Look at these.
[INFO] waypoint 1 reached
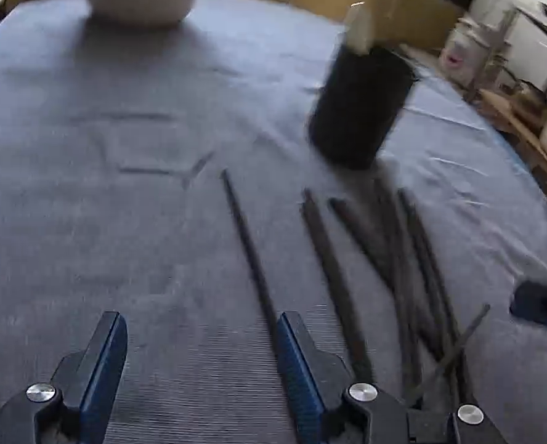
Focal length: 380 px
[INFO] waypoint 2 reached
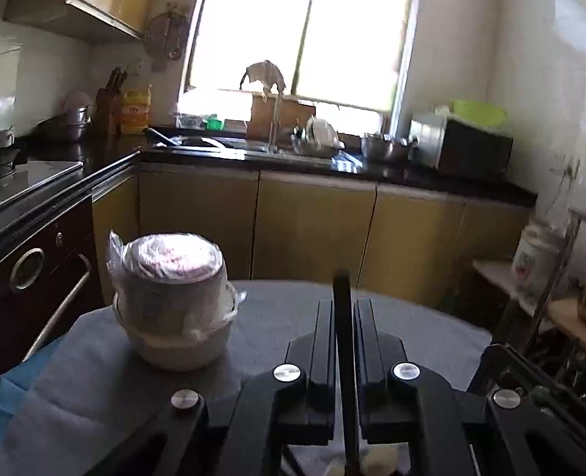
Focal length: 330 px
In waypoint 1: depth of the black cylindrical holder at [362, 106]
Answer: 29.4 cm.
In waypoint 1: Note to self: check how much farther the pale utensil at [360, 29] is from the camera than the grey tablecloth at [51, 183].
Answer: 5.5 cm.
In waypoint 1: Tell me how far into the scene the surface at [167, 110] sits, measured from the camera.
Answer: 30.8 cm.
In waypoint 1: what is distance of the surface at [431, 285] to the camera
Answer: 26.7 cm.
